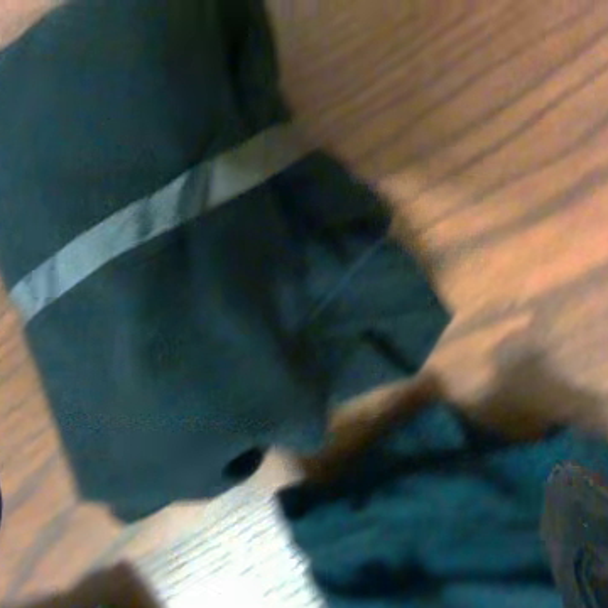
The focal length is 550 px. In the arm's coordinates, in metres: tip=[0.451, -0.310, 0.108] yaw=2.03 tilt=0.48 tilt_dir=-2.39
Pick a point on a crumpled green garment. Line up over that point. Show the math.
Crumpled green garment: pixel (497, 505)
Going straight down, the gripper lands at: (307, 420)
Error right in the image ≈ 0.061 m
Error up in the image ≈ -0.029 m
Image right, in the arm's axes = (cos(yaw), sin(yaw)) = (cos(2.03), sin(2.03)) = (-0.443, 0.896)
Image up, in the arm's axes = (-sin(yaw), cos(yaw)) = (-0.896, -0.443)
Move = error right × image right + error up × image up = 0.061 × (-0.443, 0.896) + (-0.029) × (-0.896, -0.443) = (-0.001, 0.068) m
Goal = tip + move = (0.451, -0.310) + (-0.001, 0.068) = (0.450, -0.242) m
Distance to move = √((-0.001)² + 0.068²) = 0.068 m
Lined up before the move (within 0.02 m)? 0.068 ≥ 0.02, so no
